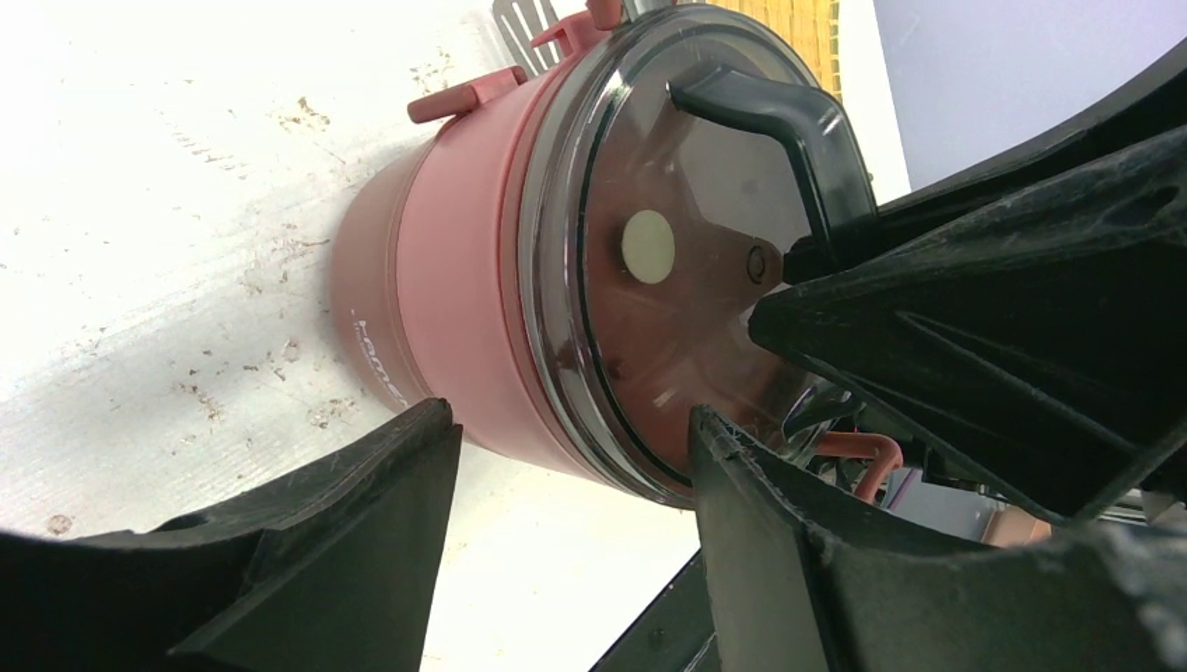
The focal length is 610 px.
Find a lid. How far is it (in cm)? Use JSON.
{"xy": [661, 223], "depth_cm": 15.4}
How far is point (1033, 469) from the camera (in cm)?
12.3
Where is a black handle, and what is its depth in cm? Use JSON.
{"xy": [788, 112], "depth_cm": 13.6}
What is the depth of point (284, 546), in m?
0.07
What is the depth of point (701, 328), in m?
0.17
